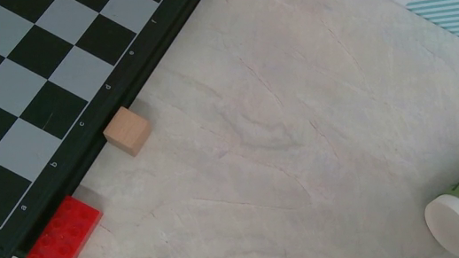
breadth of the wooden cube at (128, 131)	0.036 m.
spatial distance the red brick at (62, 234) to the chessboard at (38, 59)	0.151 m.
